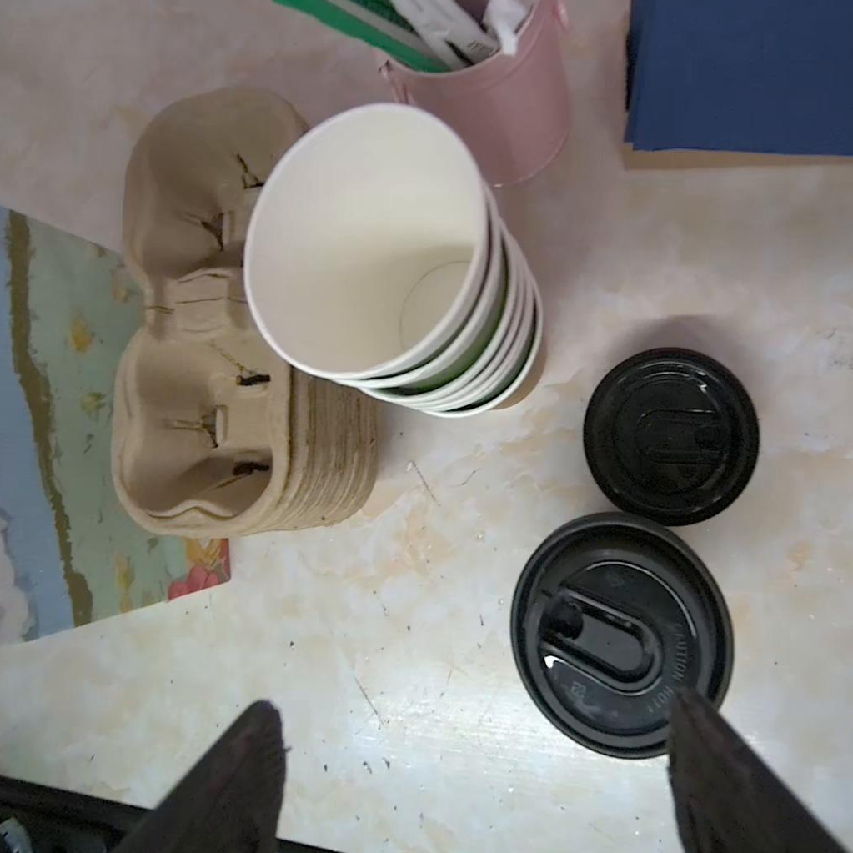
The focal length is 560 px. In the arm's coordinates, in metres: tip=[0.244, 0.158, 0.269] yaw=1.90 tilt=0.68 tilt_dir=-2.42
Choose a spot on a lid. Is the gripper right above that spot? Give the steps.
Lid: pixel (622, 619)
Going straight down, the gripper lands at: (582, 601)
Error right in the image ≈ 0.015 m
Error up in the image ≈ -0.006 m
Image right, in the arm's axes = (cos(yaw), sin(yaw)) = (cos(1.90), sin(1.90)) = (-0.323, 0.946)
Image up, in the arm's axes = (-sin(yaw), cos(yaw)) = (-0.946, -0.323)
Move = error right · image right + error up · image up = 0.015 · (-0.323, 0.946) + (-0.006) · (-0.946, -0.323) = (0.001, 0.016) m
Target = tip + move = (0.244, 0.158) + (0.001, 0.016) = (0.245, 0.174) m
Distance to move = √(0.001² + 0.016²) = 0.016 m
Lined up (within 0.02 m)? 0.016 < 0.02, so yes
